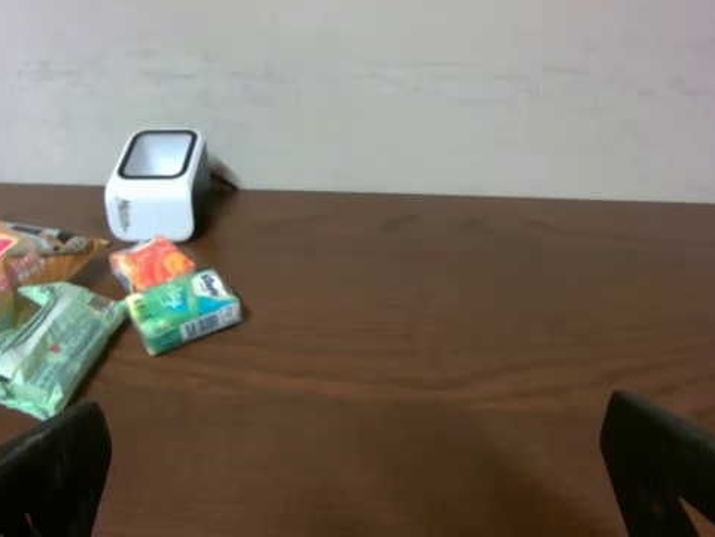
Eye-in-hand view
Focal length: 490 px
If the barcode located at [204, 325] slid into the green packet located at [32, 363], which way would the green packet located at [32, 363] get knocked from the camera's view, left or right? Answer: left
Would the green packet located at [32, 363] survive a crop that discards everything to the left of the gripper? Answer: no
